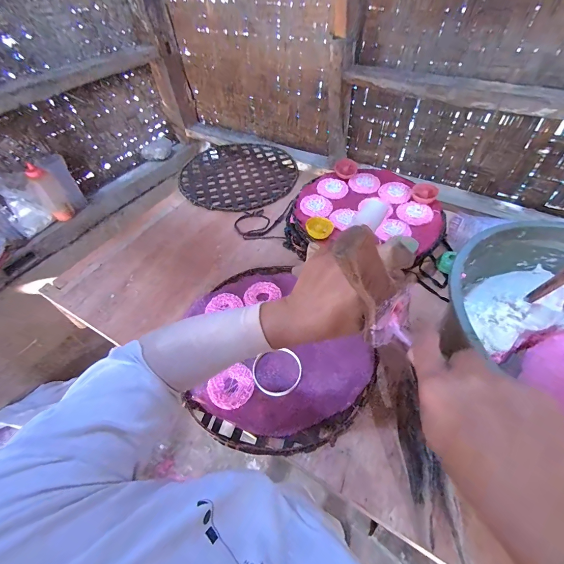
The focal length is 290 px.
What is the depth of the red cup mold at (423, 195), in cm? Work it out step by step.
Opposite edges: (411, 193), (438, 193)
True size ≈ 6.6 cm
Size in the image = 438 - 411 = 27 px
Distance from the camera = focal length × true size / size in the image = 290 × 6.6 / 27 = 70.9 cm
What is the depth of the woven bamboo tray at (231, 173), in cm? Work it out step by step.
Opposite edges: (179, 177), (298, 177)
True size ≈ 39.6 cm
Size in the image = 298 - 179 = 119 px
Distance from the camera = focal length × true size / size in the image = 290 × 39.6 / 119 = 96.5 cm
